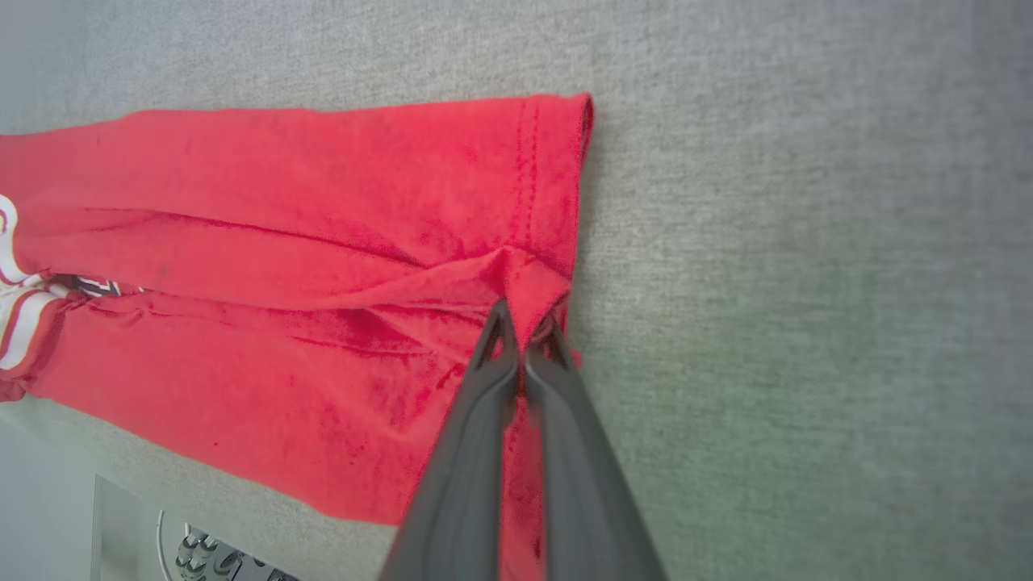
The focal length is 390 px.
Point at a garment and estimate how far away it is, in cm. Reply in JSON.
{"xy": [324, 241], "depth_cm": 13.7}
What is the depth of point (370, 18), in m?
0.133
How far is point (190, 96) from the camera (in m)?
0.173
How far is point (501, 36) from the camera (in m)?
0.115
